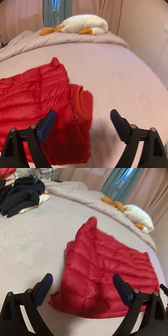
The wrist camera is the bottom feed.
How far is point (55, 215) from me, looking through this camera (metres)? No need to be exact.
0.36 metres.
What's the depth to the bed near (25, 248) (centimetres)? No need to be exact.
It's roughly 20 centimetres from the lens.
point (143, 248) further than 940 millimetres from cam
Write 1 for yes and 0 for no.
0
